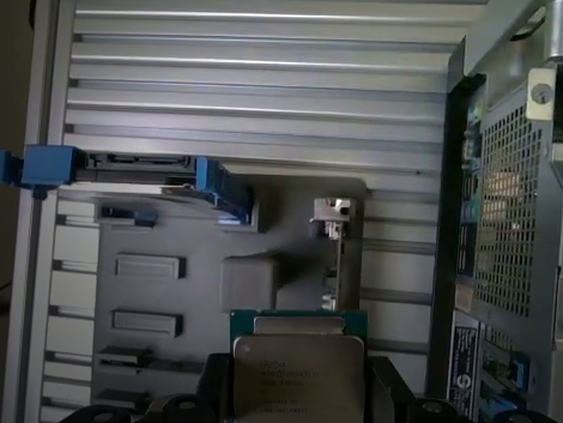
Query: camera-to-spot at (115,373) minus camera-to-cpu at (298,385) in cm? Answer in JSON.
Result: {"result_cm": 22}
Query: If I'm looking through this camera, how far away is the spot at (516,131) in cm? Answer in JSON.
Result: {"result_cm": 26}
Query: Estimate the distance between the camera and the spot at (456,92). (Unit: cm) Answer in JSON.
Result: {"result_cm": 36}
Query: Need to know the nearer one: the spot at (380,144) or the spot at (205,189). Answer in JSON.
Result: {"result": "spot at (205,189)"}
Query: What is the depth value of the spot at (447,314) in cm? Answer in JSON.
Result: {"result_cm": 35}
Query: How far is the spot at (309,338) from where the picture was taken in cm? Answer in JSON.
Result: {"result_cm": 14}
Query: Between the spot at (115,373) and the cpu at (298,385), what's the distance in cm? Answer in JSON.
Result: {"result_cm": 27}
